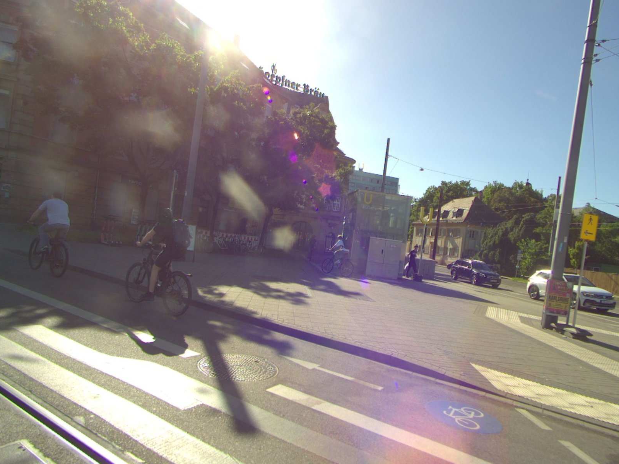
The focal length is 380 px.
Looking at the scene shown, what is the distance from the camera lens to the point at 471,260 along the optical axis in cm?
5996

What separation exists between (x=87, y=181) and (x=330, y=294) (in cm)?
2170

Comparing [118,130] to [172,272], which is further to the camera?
[118,130]

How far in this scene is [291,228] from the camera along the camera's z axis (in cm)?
5319

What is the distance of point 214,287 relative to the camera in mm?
9192

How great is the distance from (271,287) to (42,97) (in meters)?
14.0

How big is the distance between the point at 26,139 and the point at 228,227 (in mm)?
17122

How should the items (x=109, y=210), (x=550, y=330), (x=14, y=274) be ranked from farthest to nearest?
(x=109, y=210), (x=550, y=330), (x=14, y=274)

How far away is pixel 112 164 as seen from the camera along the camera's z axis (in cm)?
2686

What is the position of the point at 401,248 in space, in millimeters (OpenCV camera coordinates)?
(4441, 775, 18228)

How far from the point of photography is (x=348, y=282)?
44.4ft

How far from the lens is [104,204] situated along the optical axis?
87.5ft

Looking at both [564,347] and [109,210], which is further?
[109,210]

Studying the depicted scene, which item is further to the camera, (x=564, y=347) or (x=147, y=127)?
(x=147, y=127)

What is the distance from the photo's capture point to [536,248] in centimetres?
4703

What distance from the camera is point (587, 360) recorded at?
6704 millimetres

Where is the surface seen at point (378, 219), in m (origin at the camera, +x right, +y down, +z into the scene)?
(3.51, -0.60, 19.31)

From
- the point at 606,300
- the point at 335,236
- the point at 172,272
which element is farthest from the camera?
the point at 335,236

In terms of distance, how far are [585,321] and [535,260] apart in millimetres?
38959

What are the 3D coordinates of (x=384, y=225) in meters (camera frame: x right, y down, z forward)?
(3.84, -0.32, 19.32)

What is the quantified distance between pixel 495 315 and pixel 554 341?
104 inches

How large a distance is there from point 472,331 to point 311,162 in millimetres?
22170

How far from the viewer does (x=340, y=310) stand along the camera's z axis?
324 inches
